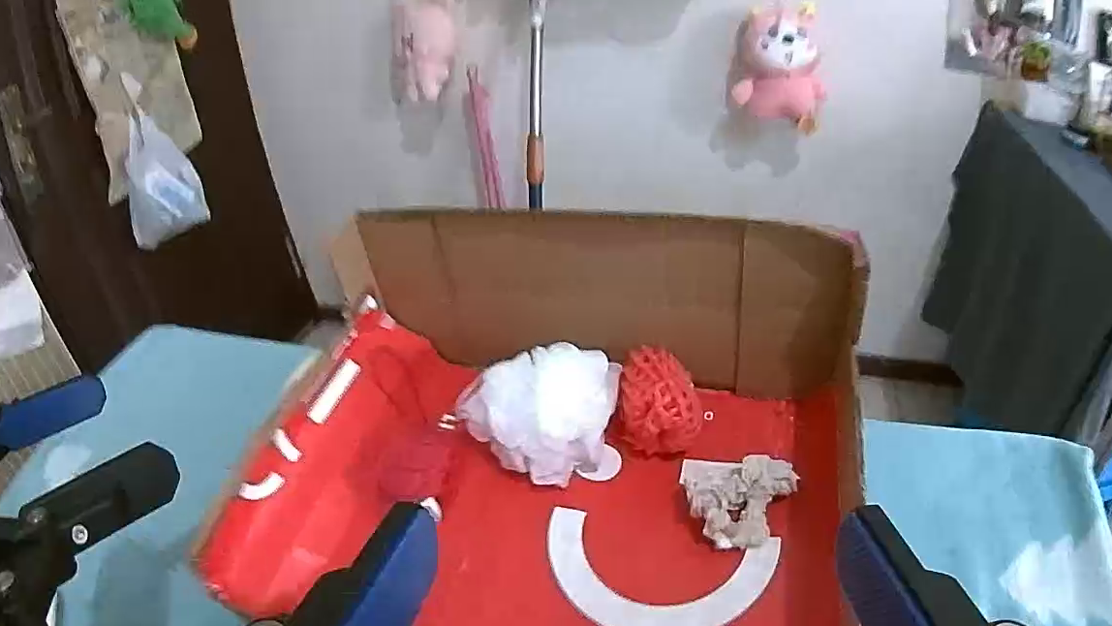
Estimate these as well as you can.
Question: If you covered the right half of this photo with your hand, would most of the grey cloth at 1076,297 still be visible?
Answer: no

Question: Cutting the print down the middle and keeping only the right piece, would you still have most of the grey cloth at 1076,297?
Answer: yes

